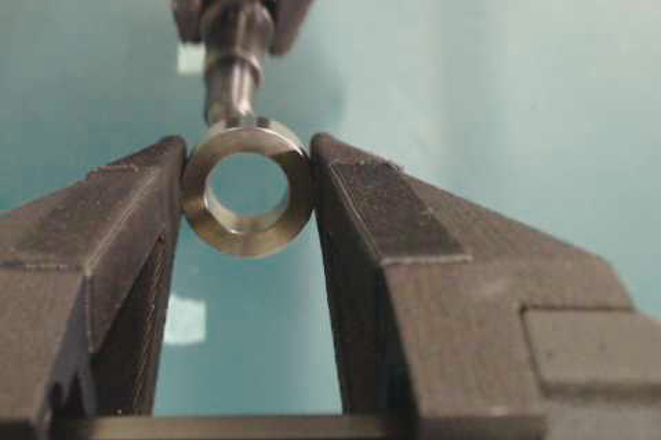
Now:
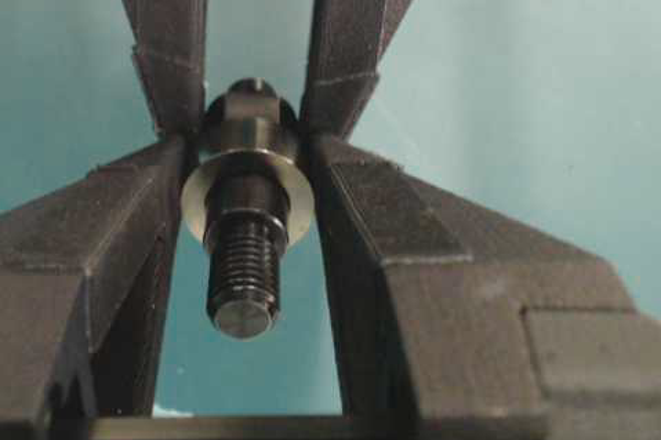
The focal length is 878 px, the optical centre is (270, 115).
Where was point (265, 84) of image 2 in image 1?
out of view
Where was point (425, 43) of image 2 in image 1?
out of view
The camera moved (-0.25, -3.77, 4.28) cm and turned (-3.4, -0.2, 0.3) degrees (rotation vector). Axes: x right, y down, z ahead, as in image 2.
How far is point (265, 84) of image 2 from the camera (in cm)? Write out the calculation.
Match in image 1: out of view, so can't triangulate
Depth by eye ~ 17.1 cm
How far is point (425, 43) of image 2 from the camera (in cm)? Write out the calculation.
Match in image 1: out of view, so can't triangulate
Depth by eye ~ 25.4 cm
